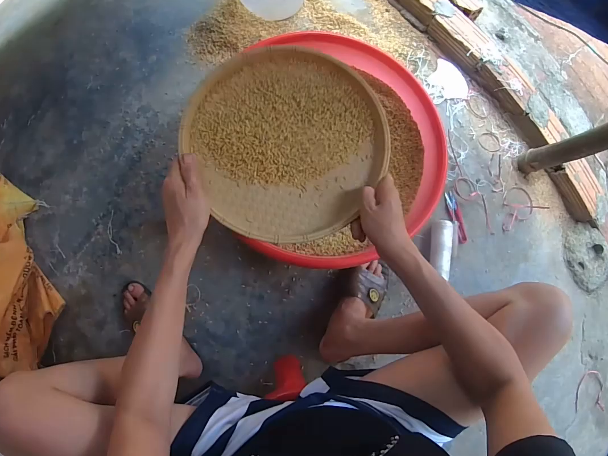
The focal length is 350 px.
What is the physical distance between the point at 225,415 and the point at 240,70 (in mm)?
472

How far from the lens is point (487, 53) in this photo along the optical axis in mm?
732

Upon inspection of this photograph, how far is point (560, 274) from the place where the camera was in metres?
0.747

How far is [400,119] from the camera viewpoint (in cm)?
67.6

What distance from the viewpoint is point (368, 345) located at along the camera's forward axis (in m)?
0.570

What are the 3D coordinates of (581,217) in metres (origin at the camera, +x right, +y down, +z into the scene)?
(0.774, -0.042, 0.747)

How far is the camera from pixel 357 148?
45.5 centimetres

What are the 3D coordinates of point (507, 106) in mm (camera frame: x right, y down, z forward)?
(533, -326, 769)

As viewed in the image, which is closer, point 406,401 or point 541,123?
point 406,401

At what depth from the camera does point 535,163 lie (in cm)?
71.8

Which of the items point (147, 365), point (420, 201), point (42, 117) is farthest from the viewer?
point (42, 117)

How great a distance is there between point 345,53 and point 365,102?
11.21 inches

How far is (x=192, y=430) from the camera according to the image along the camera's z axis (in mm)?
378

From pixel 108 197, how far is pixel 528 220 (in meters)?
1.002

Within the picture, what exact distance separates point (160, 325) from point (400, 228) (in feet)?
0.974

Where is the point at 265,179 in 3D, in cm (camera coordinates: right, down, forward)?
(-4.8, -6.1, 43.5)

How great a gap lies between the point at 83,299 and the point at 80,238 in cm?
13.2

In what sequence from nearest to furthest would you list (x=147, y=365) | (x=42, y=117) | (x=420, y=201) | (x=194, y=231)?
(x=147, y=365) → (x=194, y=231) → (x=420, y=201) → (x=42, y=117)

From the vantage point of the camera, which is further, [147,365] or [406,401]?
[406,401]

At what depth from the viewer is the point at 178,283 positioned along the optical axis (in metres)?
0.382

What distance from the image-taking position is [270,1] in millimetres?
716

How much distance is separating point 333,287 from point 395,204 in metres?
0.329

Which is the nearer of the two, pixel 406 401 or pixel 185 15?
pixel 406 401
